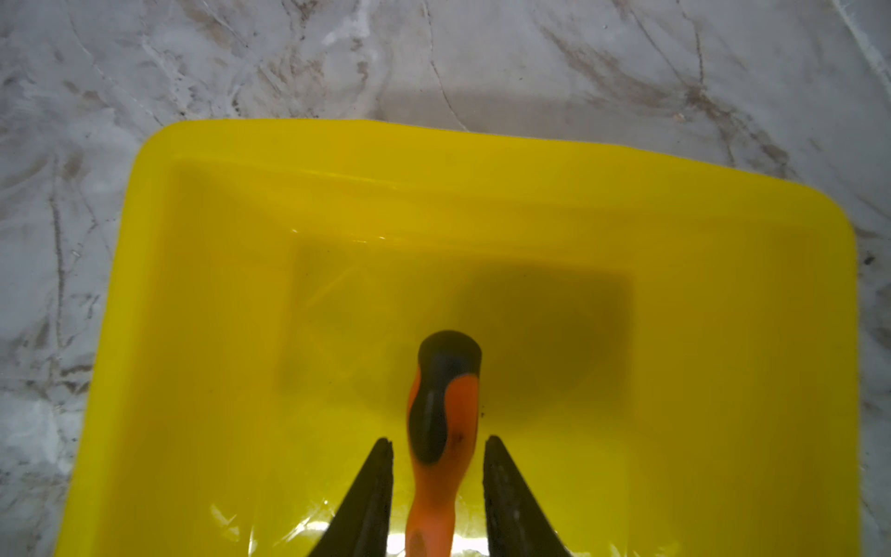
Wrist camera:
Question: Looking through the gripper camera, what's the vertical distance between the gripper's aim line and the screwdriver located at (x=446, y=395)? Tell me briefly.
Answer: Just 26mm up.

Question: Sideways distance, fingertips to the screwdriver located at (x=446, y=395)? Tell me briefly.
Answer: It's 3mm to the right.

